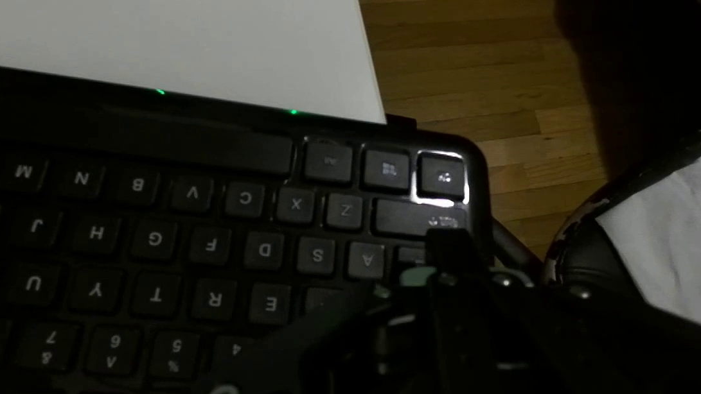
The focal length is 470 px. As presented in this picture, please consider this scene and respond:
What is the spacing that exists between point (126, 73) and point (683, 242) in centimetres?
58.9

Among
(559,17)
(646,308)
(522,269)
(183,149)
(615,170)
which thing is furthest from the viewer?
(559,17)

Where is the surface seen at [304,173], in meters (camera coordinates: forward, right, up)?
(0.188, -0.018, 0.009)

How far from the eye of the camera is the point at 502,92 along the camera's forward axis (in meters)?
1.13

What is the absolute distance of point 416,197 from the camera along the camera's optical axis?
19.5 centimetres

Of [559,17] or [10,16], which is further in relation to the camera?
[559,17]

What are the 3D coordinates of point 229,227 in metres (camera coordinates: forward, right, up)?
(0.177, -0.045, -0.011)

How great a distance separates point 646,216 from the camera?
0.55 m

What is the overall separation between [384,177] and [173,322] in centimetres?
9.6

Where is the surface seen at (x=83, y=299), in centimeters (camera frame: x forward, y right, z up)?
(15.8, -8.9, -3.4)

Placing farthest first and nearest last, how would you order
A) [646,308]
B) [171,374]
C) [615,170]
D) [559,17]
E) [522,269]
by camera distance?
[559,17] → [615,170] → [522,269] → [171,374] → [646,308]

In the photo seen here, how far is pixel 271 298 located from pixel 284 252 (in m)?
0.02

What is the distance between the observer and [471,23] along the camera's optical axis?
1169 mm

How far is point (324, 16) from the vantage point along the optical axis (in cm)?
23.1

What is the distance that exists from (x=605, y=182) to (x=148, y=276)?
115.2 centimetres

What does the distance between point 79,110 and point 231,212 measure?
0.07 m

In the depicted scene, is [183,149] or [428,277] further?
[183,149]

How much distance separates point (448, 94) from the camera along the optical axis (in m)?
1.10

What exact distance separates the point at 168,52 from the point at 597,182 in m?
1.10

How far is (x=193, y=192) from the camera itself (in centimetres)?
17.7

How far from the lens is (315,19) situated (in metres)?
0.23

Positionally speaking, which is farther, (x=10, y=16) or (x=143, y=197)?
(x=10, y=16)

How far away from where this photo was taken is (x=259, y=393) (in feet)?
0.28
